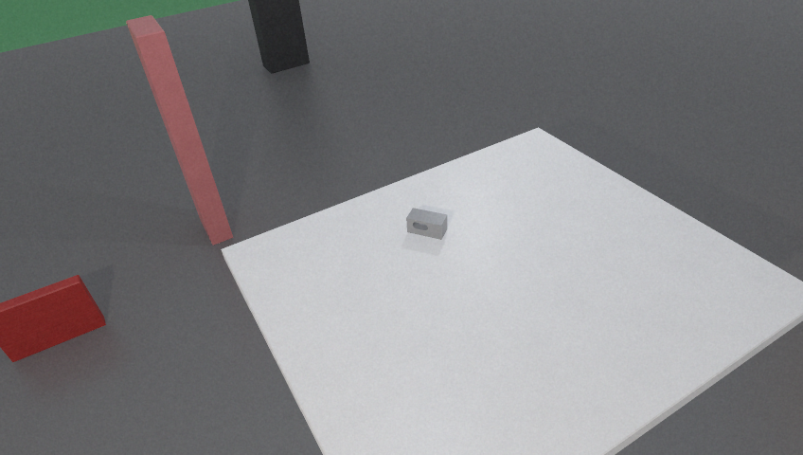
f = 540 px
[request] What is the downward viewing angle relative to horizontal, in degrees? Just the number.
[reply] 39
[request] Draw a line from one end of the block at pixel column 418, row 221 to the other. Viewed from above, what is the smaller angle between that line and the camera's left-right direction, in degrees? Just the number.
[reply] 23
